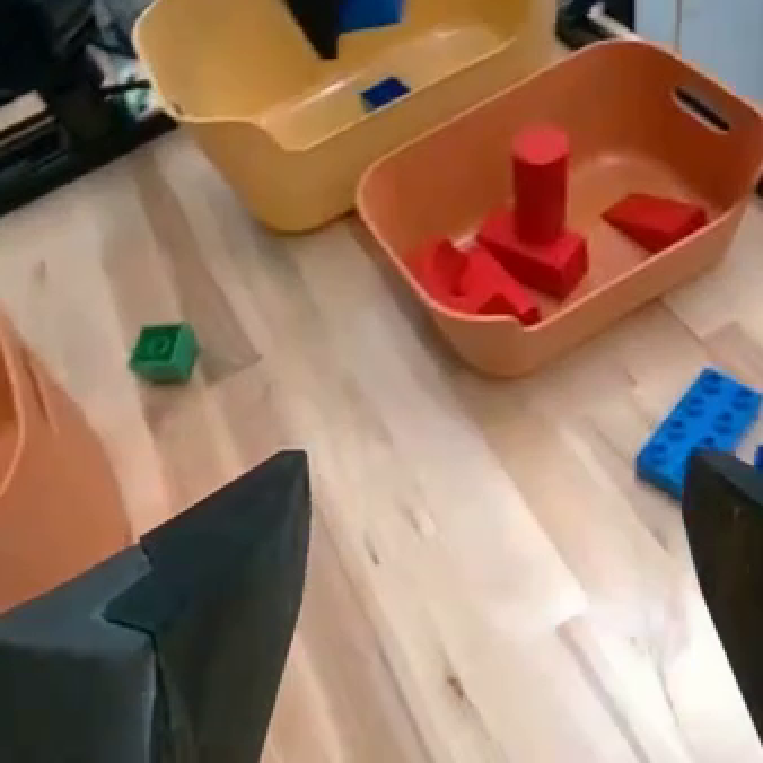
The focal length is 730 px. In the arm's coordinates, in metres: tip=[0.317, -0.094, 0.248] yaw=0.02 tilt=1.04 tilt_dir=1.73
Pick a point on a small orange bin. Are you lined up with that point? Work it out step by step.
Small orange bin: at (703, 141)
Where the gripper would land, going straight down: below the image
Error right in the image ≈ 0.114 m
Error up in the image ≈ 0.313 m
Image right, in the arm's axes = (cos(yaw), sin(yaw)) = (cos(0.02), sin(0.02)) = (1.000, 0.020)
Image up, in the arm's axes = (-sin(yaw), cos(yaw)) = (-0.020, 1.000)
Move = error right × image right + error up × image up = 0.114 × (1.000, 0.020) + 0.313 × (-0.020, 1.000) = (0.108, 0.315) m
Target = tip + move = (0.317, -0.094) + (0.108, 0.315) = (0.425, 0.221) m
Length of the move = √(0.108² + 0.315²) = 0.333 m
Lined up (within 0.02 m)? 0.333 ≥ 0.02, so no
